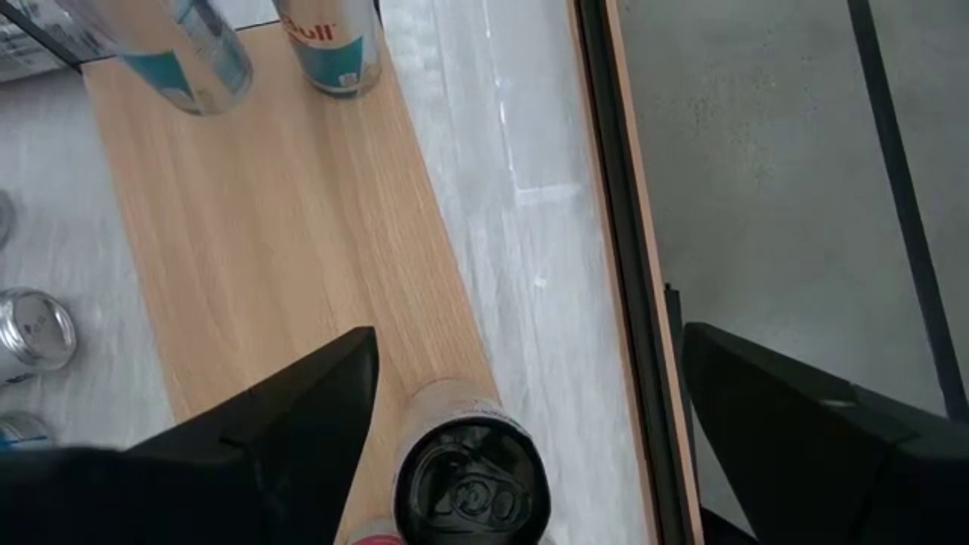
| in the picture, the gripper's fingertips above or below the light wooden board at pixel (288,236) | below |
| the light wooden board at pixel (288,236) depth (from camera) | 32.2 cm |
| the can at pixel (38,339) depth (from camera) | 30.1 cm |
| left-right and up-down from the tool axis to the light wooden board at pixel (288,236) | 13.6 cm left, 3.5 cm down |
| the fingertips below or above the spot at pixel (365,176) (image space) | below |
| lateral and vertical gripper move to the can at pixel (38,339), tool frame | 28.3 cm left, 8.9 cm down |
